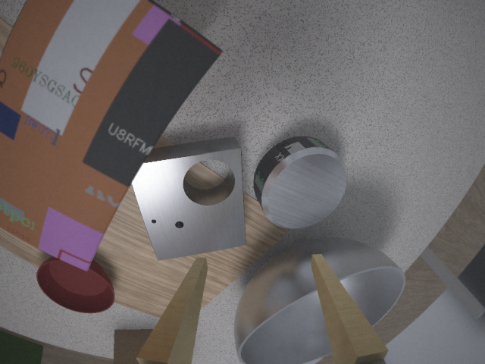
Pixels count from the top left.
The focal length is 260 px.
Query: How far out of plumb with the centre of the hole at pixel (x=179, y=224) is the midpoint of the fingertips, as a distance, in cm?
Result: ~5.2 cm.
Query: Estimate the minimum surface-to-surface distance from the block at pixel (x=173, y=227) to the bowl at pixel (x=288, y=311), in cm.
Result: ~3.3 cm.
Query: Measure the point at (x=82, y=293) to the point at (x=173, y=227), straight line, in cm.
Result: ~17.8 cm.
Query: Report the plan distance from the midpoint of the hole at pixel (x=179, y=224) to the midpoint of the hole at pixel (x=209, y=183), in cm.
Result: ~4.7 cm.
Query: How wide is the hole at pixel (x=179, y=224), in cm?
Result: ~0.8 cm.
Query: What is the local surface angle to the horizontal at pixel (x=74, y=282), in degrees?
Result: ~0 degrees.
